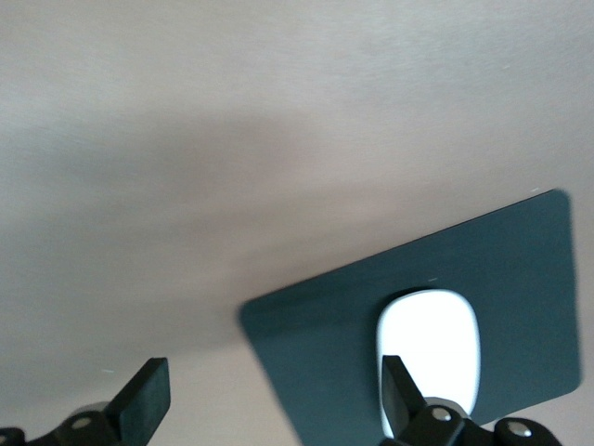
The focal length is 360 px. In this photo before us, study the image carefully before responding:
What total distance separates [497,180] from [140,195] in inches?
7.74

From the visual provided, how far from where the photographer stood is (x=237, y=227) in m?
0.20

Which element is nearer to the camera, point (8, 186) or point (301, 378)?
point (8, 186)

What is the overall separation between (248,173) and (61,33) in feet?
0.33

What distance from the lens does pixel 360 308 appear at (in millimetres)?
222

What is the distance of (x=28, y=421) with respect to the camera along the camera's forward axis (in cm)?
21.9

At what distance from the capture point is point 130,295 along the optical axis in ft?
0.66

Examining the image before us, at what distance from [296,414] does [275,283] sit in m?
0.10

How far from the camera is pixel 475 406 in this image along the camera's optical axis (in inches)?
10.29

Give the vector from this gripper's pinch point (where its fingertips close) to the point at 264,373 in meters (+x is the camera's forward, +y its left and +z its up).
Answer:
(0.065, 0.012, -0.032)

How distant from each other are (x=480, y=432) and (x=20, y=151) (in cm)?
21.9

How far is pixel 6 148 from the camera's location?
0.17 meters

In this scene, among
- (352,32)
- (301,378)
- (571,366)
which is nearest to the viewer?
(352,32)

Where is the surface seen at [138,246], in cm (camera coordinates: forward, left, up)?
(19.3, 8.7, -1.1)

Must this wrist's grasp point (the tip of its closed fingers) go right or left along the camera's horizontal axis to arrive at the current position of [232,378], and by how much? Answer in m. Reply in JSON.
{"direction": "left", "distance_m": 0.033}

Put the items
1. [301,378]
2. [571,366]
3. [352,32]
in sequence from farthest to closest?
[571,366] → [301,378] → [352,32]

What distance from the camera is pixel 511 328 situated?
24.2 cm

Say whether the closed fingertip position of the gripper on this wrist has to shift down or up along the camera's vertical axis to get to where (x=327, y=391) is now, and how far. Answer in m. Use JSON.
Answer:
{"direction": "down", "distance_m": 0.048}

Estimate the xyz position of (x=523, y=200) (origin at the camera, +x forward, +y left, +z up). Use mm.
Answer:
(211, -132, 16)

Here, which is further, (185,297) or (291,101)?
(185,297)

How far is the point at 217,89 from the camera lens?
0.17 metres

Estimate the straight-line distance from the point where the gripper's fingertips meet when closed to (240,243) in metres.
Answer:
0.07

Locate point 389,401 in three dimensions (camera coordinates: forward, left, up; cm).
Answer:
(13.5, -3.4, -6.6)

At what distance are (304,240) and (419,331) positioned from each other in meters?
0.09

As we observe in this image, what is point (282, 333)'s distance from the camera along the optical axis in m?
0.22

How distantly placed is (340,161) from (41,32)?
14.7 cm
